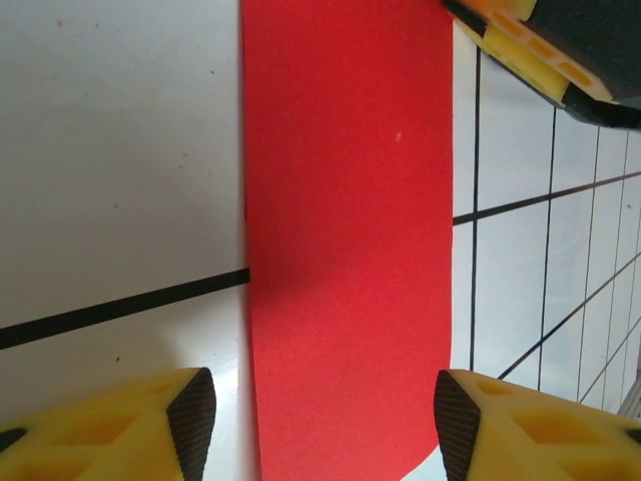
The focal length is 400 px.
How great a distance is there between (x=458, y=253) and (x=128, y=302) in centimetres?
14.2

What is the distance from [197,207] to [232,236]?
0.040 ft

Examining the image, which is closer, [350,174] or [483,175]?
[350,174]

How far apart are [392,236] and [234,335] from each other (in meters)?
0.070

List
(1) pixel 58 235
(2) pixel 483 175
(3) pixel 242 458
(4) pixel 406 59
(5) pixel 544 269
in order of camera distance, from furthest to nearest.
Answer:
(5) pixel 544 269 > (2) pixel 483 175 > (4) pixel 406 59 > (3) pixel 242 458 > (1) pixel 58 235

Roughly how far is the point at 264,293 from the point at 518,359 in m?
0.205

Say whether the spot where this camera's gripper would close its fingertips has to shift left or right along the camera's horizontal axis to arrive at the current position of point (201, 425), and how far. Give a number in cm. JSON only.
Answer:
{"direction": "left", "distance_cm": 2.7}

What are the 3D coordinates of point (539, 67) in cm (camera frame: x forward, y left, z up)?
(14.9, -8.4, 6.7)

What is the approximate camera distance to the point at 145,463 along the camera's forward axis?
62 millimetres

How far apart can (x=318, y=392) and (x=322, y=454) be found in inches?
0.92

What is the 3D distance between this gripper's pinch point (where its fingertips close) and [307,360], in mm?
32

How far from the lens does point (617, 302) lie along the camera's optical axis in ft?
1.391

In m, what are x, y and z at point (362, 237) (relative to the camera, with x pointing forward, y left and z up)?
(0.136, -0.015, 0.002)

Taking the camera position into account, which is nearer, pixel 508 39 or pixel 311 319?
pixel 311 319

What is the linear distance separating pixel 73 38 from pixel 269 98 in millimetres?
45

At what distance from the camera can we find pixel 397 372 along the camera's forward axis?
0.159 meters

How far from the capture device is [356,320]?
13.9 cm

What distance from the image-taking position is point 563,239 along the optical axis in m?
0.281

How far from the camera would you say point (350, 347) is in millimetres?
138

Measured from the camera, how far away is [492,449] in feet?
0.214

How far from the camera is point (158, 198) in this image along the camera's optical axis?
0.292 ft

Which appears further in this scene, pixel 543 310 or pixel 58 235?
pixel 543 310

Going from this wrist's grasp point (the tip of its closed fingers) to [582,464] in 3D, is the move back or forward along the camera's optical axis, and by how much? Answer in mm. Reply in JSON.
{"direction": "back", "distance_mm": 36}

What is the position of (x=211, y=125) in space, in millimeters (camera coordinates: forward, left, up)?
(96, 26, 28)

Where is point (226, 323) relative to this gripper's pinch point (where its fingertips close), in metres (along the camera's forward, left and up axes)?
(0.011, 0.026, 0.013)

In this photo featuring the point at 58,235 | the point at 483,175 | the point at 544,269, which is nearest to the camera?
the point at 58,235

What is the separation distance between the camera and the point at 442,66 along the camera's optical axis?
0.515ft
